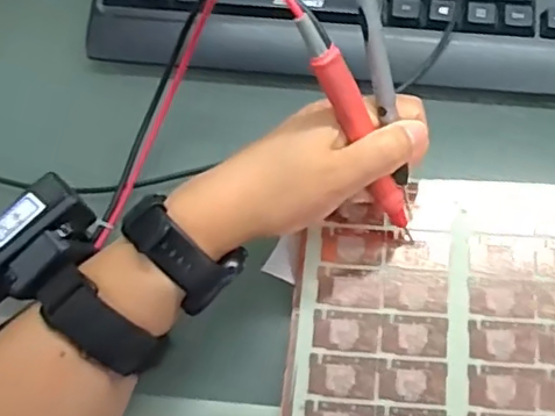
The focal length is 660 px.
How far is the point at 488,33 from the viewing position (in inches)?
16.13

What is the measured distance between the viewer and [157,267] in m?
0.321

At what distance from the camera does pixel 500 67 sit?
41.0 cm

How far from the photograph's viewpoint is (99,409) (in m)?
0.318

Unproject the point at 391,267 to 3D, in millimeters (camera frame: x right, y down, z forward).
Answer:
(65, 34, 365)

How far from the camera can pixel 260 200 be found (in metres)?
0.322

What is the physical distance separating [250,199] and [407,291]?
0.105 m

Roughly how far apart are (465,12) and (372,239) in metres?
0.163

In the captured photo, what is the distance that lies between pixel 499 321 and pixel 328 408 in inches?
4.03

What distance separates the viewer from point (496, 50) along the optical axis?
1.340 feet

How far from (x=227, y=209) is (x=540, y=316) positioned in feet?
0.580

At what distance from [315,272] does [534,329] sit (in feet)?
0.404

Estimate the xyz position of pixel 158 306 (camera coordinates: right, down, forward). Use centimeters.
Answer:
(-5.5, 4.6, 32.1)

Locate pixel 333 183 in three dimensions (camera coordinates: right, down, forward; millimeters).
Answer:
(28, -12, 318)

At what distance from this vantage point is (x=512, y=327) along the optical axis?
1.123 ft

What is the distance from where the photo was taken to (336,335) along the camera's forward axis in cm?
35.4

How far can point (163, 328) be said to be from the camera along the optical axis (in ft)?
1.075

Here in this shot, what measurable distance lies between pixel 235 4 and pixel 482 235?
0.709 ft
